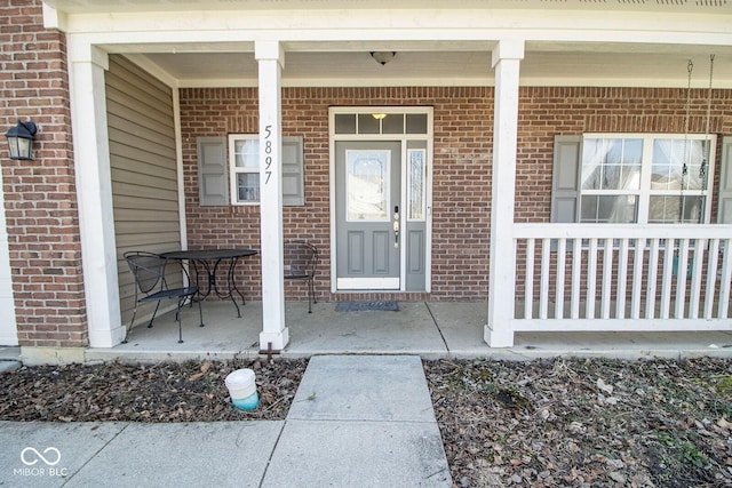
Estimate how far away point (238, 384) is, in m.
2.270
